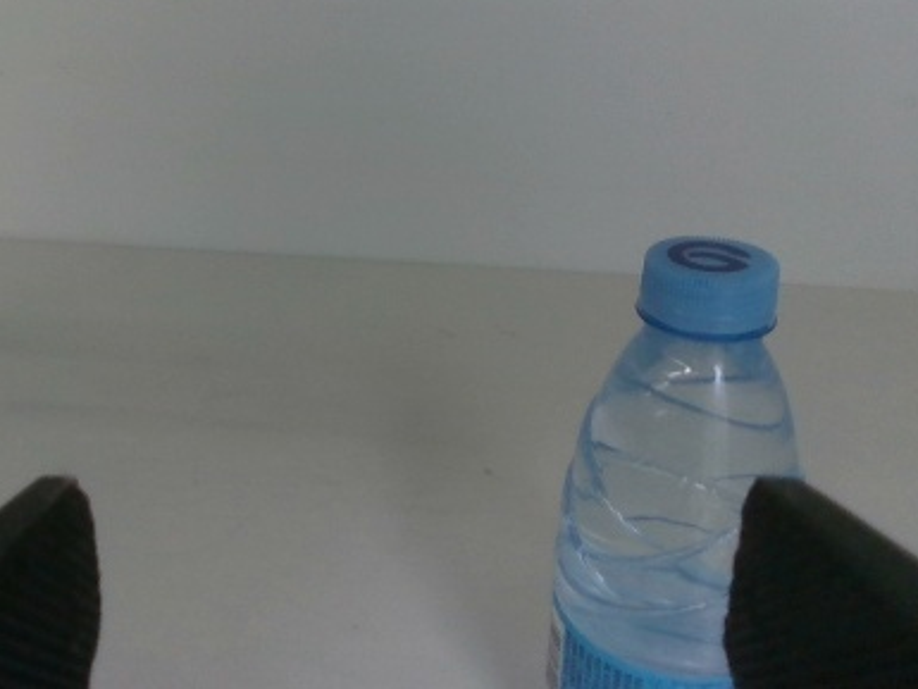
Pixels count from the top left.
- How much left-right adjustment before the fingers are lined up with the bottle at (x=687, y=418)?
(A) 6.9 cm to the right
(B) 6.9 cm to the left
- (A)
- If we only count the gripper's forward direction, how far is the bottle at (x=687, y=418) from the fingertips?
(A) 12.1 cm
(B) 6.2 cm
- (A)
